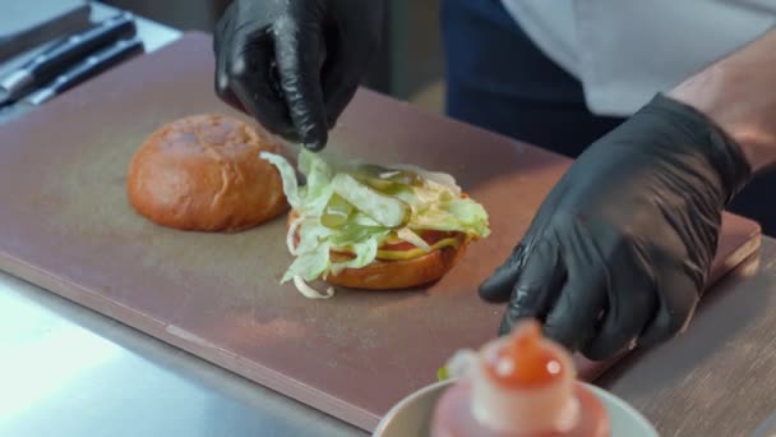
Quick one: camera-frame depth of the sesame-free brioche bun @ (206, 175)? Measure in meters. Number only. 1.153
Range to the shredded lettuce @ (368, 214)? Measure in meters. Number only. 1.102
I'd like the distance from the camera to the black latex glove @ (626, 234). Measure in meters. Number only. 0.931
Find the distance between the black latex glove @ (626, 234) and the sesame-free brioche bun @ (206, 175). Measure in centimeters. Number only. 34.8
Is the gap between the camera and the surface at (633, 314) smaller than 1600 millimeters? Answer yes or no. Yes
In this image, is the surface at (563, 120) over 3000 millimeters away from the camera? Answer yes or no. No
